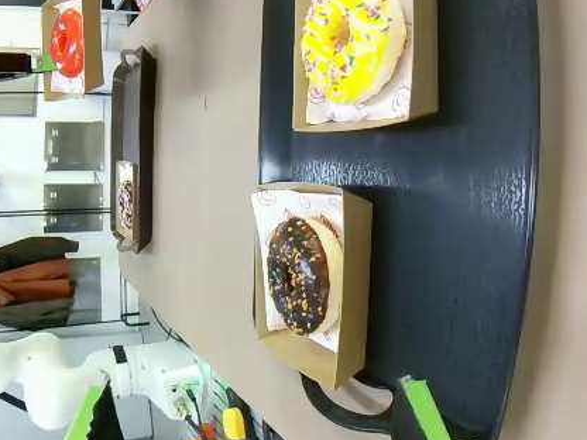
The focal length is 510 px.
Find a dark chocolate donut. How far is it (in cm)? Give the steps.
Pixel: (297, 261)
Endpoints: (293, 217), (303, 334)
Span in pixels = √((303 - 293)² + (334 - 217)²) = 117 px
True span ≈ 9.2 cm
Distance = focal length · true span / span in pixels = 510 · 9.2 / 117 = 40.1 cm
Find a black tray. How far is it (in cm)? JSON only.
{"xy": [448, 178], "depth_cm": 29.2}
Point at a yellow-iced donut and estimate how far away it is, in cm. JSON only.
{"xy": [353, 33], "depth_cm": 30.8}
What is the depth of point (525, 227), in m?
0.244
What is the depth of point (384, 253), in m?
0.351
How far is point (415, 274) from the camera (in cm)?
32.3
